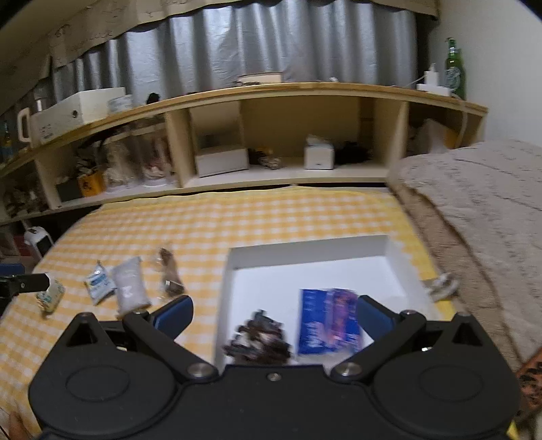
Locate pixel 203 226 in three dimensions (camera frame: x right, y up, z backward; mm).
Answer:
(-183, 20, -610)

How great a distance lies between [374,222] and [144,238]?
0.58 m

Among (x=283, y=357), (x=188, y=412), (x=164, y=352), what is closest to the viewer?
(x=188, y=412)

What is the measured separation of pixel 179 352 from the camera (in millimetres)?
61

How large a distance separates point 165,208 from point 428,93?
2.855ft

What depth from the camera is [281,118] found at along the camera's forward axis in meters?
0.86

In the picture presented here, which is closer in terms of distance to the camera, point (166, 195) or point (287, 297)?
point (287, 297)

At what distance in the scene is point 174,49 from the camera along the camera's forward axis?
2.477 ft

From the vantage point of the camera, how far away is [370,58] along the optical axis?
2.475 ft

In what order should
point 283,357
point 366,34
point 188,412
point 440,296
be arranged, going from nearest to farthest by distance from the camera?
point 188,412 < point 283,357 < point 440,296 < point 366,34

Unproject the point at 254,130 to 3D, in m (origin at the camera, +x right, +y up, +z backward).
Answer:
(-0.085, 0.388, -0.883)

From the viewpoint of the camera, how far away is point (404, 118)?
0.63 metres

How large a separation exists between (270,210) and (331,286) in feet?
0.94

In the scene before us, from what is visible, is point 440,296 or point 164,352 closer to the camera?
point 164,352

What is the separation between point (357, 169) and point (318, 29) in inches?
23.17

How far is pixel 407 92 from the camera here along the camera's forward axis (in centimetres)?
57.5

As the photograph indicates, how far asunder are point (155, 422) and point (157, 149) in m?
0.88

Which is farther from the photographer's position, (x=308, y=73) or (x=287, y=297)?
(x=308, y=73)

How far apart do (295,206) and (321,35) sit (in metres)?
0.72

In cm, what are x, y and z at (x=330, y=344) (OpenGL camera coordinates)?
(6.4, -13.3, -28.1)

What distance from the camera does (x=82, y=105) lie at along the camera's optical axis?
0.54m

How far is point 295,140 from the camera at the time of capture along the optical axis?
0.91 metres

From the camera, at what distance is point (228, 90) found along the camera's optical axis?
23.29 inches
